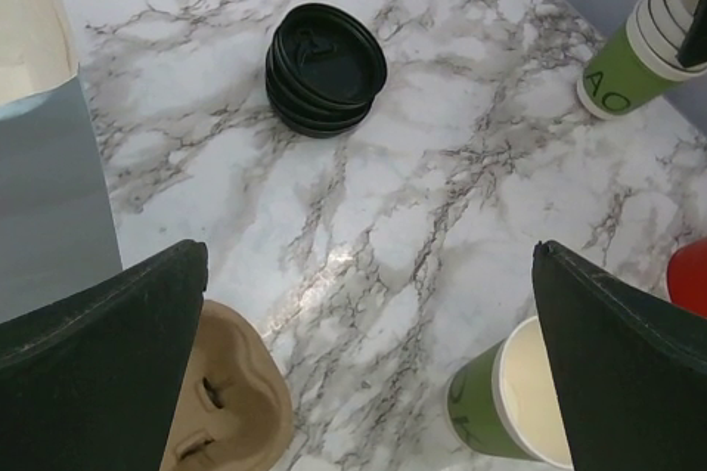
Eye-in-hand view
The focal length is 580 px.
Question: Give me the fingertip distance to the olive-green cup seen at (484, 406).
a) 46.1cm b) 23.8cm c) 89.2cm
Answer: b) 23.8cm

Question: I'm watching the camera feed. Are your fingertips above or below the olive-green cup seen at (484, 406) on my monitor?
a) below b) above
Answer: b) above

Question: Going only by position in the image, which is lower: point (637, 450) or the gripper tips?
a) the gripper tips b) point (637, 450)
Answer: b) point (637, 450)

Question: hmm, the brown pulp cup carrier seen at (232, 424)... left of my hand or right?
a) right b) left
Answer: b) left

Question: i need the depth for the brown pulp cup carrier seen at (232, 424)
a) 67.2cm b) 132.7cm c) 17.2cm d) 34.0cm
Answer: d) 34.0cm

